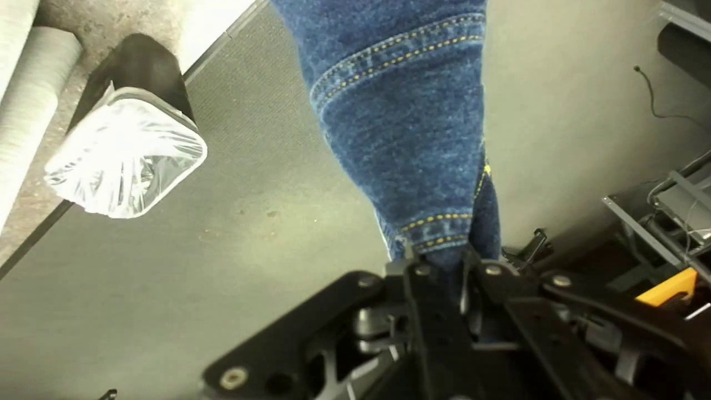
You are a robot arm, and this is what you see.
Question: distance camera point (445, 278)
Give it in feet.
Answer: 0.4 ft from the camera.

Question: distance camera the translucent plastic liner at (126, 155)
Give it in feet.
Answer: 3.9 ft from the camera.

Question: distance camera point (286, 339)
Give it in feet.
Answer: 0.3 ft from the camera.

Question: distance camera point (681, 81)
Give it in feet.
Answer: 8.3 ft from the camera.

